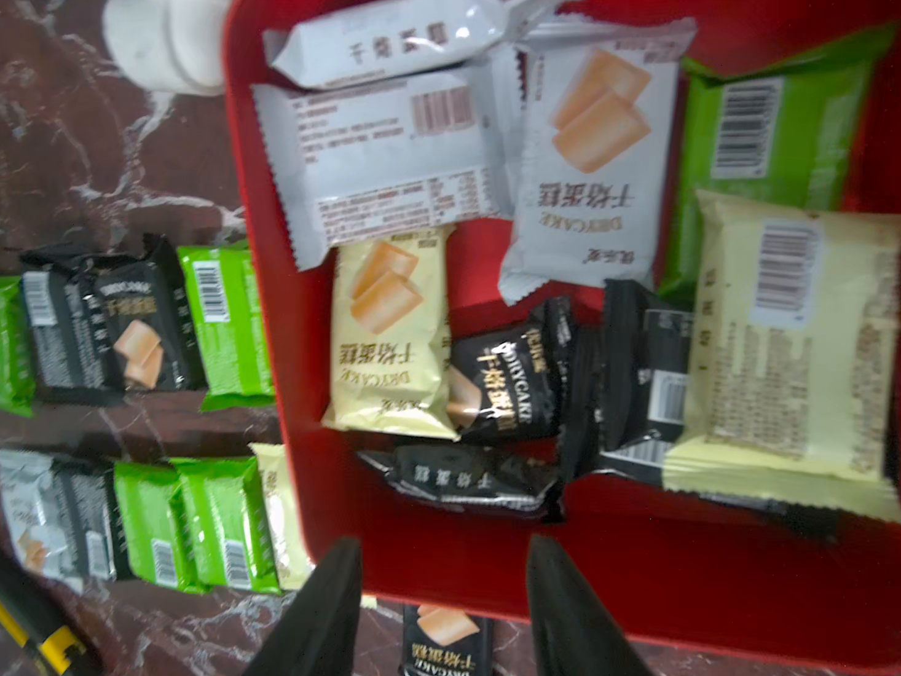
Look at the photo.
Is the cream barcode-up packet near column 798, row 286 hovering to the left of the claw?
No.
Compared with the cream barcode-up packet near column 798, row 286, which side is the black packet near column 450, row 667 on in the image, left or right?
left
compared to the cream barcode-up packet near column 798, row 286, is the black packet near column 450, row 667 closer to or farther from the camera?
farther
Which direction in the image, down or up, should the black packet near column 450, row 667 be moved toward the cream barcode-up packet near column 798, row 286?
up
